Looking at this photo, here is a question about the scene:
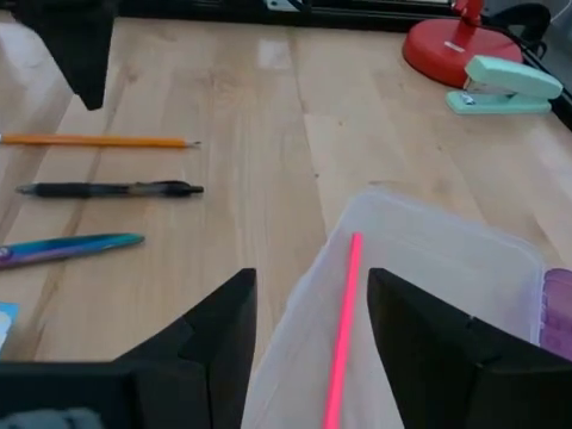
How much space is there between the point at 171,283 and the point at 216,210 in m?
0.072

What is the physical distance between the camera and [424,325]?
2.90 inches

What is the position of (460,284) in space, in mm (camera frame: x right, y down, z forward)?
(126, 50, 281)

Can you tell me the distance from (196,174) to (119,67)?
196 mm

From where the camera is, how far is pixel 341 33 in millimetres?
541

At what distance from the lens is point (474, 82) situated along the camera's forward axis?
42.1cm

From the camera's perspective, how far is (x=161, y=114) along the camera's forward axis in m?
0.377

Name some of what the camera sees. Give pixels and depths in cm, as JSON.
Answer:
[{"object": "pink pencil", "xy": [342, 322], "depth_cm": 25.0}, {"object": "black pen", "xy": [112, 188], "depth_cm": 30.0}]

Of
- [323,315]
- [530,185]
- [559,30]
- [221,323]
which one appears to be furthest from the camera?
[559,30]

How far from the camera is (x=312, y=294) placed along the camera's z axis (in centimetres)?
26.4

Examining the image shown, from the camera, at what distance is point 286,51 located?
1.603ft

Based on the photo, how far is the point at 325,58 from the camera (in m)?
0.487

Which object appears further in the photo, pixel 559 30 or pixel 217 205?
pixel 559 30

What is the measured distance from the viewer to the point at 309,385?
224mm

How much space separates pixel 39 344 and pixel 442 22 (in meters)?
0.583

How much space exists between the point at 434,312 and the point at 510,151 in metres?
0.387

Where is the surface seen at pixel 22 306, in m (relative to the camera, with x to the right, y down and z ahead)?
(-0.166, 0.058, 0.235)

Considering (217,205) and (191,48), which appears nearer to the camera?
(217,205)
